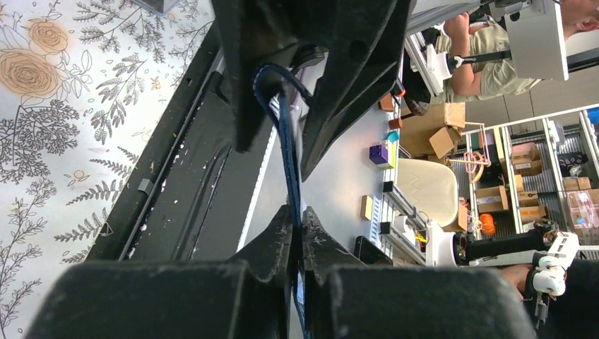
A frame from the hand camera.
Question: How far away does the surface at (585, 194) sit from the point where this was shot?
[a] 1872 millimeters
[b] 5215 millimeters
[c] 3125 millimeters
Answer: [c] 3125 millimeters

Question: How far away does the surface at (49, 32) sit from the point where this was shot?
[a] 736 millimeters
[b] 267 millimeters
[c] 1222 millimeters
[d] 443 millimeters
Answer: [b] 267 millimeters

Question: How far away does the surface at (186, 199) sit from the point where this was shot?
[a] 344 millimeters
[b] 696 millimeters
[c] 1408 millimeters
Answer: [a] 344 millimeters

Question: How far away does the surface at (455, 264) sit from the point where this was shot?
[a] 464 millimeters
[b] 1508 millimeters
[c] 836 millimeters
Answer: [c] 836 millimeters

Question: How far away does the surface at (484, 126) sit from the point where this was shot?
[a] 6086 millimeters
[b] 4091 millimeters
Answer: [b] 4091 millimeters

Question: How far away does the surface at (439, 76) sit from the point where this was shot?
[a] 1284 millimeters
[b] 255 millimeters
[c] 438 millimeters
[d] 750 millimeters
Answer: [a] 1284 millimeters

